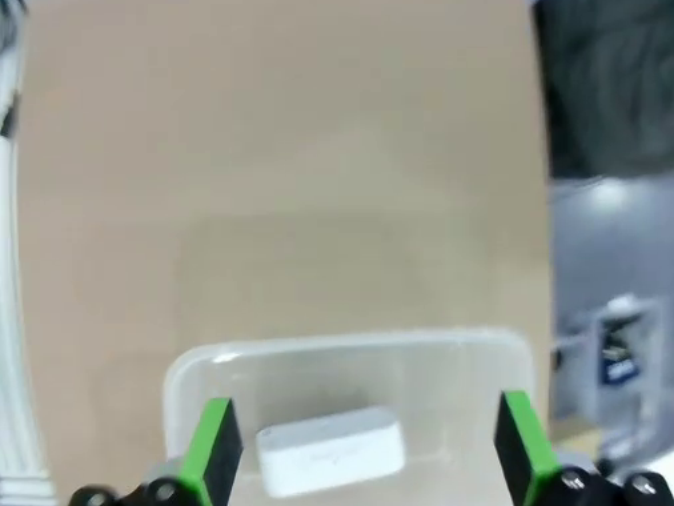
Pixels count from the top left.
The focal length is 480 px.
From this vantage point, how far off is point 227,32?
A) 47 centimetres
B) 27 centimetres
C) 145 centimetres
D) 82 centimetres
A)
Distance between point 265,72 and point 227,32 please
A) 10 centimetres
B) 6 centimetres
C) 24 centimetres
D) 15 centimetres
B)
Work out how far point 364,173 is from the camera's viewpoint.
A) 26 centimetres
B) 50 centimetres
B)
What's the distance from my viewpoint to point 265,72?
A) 48 centimetres
B) 75 centimetres
A)
I'd like the distance from the camera to point 285,269.
A) 48 centimetres
B) 6 centimetres
C) 24 centimetres
D) 12 centimetres
A)
